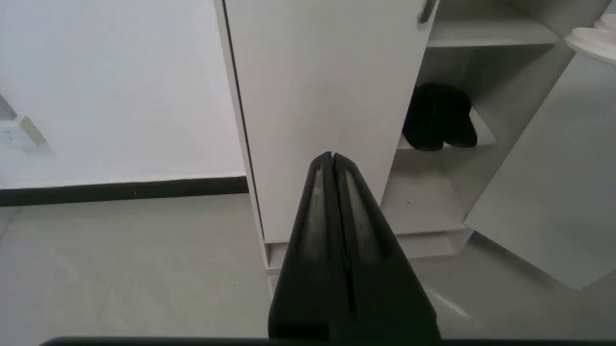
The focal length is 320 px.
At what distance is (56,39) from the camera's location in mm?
632

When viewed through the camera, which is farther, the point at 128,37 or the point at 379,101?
the point at 128,37

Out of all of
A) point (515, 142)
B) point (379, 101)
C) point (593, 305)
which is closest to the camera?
point (379, 101)

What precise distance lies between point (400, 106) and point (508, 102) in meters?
0.29

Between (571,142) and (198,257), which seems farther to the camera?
(198,257)

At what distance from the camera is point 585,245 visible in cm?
59.4

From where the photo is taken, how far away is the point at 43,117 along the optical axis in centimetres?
75.2

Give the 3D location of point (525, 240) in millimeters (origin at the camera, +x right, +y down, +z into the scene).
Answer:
(473, 138, 674)

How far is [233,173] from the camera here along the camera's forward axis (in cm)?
93.2

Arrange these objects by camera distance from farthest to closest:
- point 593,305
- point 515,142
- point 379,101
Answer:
point 593,305 > point 515,142 > point 379,101

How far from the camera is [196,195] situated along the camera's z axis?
97.8 cm

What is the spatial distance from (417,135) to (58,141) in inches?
34.45

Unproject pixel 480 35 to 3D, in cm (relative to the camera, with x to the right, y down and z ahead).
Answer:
(26.8, -21.7, 47.9)

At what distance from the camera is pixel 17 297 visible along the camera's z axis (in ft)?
2.56

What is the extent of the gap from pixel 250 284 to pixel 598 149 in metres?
0.75

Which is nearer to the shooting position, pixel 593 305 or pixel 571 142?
pixel 571 142

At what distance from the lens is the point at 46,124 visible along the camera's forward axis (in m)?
0.77

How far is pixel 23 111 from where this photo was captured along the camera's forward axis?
0.74m

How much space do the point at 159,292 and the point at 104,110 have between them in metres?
0.46

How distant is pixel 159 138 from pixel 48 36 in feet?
0.97

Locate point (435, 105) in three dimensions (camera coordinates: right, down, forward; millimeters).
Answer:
(282, -156, 683)

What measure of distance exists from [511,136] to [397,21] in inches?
14.86

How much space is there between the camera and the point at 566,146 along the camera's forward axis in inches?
20.56
